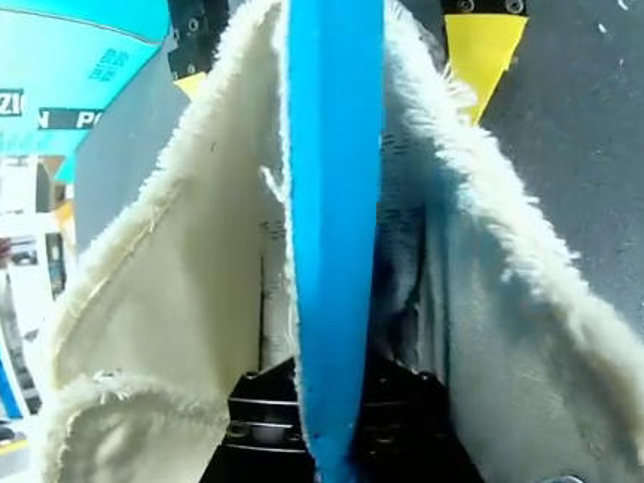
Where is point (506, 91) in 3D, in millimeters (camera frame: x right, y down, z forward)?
(60, -49, 82)

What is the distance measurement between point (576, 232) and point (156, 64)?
0.830ft

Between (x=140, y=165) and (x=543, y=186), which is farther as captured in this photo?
(x=140, y=165)

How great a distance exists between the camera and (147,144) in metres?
0.181

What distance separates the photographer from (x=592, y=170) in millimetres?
71

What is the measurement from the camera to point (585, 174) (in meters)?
0.073

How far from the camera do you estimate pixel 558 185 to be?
7.8cm

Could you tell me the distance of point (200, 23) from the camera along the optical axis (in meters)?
0.087

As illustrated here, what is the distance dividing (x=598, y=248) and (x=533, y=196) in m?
0.030

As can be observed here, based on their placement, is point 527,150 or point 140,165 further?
point 140,165

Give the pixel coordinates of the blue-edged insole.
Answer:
[329, 167]

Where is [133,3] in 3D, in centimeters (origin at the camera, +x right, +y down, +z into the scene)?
(-14.5, -17.5, 15.2)

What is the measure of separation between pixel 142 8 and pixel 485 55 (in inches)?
9.60

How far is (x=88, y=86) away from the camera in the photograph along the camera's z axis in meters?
0.201

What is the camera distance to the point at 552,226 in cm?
8.0

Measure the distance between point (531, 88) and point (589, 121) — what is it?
0.023 meters

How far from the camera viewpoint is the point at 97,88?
8.18 inches
